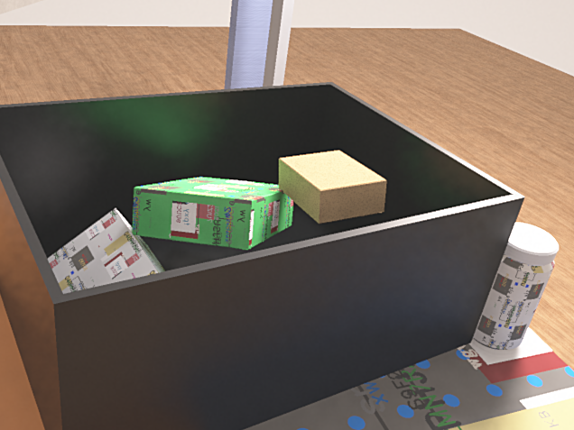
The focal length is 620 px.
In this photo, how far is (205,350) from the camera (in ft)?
1.410

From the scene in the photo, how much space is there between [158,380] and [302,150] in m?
0.422

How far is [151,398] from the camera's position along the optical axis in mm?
426

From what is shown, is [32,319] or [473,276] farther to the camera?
[473,276]

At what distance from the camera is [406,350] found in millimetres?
573

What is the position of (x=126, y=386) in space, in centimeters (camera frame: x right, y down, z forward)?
(-10.5, 11.2, 40.7)

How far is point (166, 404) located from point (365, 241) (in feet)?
0.605

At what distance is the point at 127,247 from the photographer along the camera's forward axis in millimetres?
532

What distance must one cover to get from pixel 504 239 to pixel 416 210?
0.114m

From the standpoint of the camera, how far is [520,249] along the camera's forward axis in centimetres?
57.1

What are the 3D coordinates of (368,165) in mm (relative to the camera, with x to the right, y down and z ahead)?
(94, -57, 714)

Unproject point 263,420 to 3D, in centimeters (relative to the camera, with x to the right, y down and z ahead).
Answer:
(-1.9, 16.8, 50.9)

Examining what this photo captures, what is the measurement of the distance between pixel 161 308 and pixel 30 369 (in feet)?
0.566

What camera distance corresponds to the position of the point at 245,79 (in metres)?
2.541

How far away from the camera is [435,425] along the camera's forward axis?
532mm

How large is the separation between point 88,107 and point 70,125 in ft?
0.082

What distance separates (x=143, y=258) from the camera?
51.6 cm

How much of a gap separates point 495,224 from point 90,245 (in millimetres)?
356

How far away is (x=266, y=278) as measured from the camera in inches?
16.77
